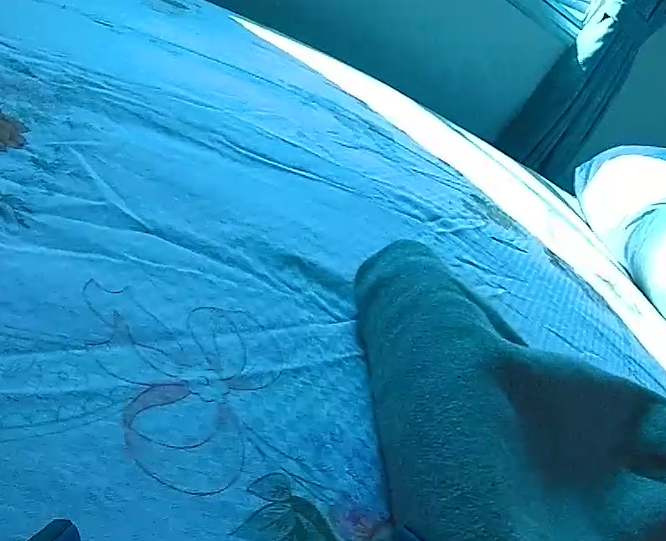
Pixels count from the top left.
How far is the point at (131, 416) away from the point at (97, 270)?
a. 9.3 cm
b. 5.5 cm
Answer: a. 9.3 cm
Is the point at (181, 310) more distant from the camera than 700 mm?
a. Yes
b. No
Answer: b. No
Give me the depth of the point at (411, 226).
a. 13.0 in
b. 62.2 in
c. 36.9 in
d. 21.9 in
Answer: d. 21.9 in
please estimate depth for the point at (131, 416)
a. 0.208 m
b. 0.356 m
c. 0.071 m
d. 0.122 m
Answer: a. 0.208 m
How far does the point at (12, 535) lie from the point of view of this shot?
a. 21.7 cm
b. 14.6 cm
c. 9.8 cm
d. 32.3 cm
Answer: b. 14.6 cm
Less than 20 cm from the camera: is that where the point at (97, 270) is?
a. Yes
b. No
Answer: b. No
